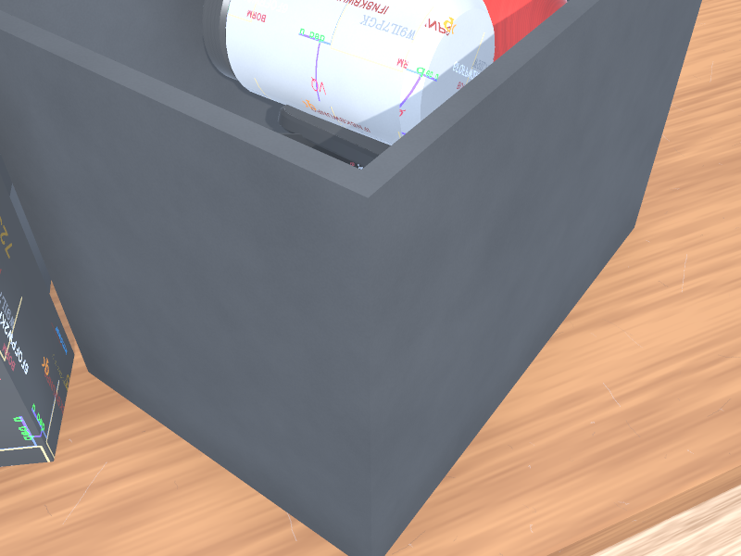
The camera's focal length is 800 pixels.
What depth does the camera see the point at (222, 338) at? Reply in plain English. 12.5 inches.
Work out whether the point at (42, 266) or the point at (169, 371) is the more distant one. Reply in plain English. The point at (42, 266) lies farther out.
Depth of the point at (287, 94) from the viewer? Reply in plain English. Close to 14.1 inches.
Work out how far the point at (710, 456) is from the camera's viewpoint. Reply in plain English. Depth: 16.1 inches.
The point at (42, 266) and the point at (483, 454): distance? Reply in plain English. It's about 11.4 inches.
